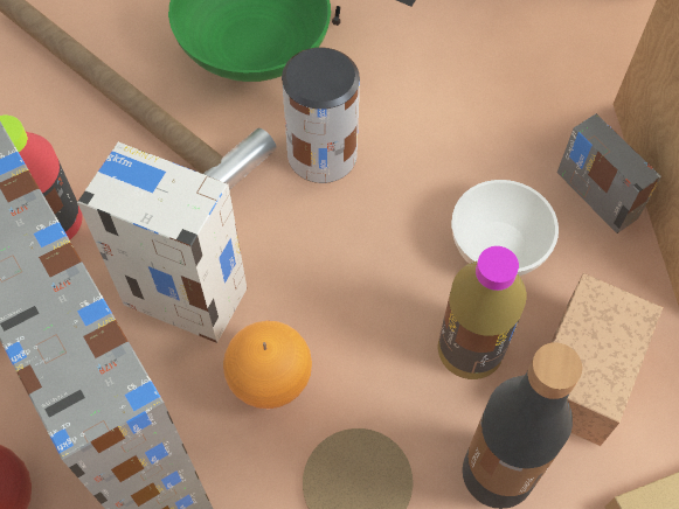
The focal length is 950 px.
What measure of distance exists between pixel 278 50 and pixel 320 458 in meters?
0.425

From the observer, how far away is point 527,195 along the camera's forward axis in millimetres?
852

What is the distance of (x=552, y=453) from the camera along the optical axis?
0.629 metres

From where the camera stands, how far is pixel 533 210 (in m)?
0.856

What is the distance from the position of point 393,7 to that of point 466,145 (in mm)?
189

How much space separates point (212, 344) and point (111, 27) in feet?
1.224

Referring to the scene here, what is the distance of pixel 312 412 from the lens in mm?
788

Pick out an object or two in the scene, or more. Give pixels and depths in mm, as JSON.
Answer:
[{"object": "can", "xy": [321, 113], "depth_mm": 798}, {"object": "coaster", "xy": [358, 483], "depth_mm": 755}, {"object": "bowl", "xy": [505, 223], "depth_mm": 871}, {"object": "box", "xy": [604, 351], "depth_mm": 748}]

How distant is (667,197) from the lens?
2.739 feet

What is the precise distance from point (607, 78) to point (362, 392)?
42.5 cm

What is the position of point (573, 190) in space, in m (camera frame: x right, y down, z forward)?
(0.223, -0.061, 0.894)

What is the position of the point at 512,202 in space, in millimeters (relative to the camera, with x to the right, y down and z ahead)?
(159, -48, 864)

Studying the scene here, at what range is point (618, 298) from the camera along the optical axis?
771mm

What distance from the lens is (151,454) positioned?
517 mm

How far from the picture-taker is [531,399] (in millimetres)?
584

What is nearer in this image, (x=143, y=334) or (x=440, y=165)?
(x=143, y=334)
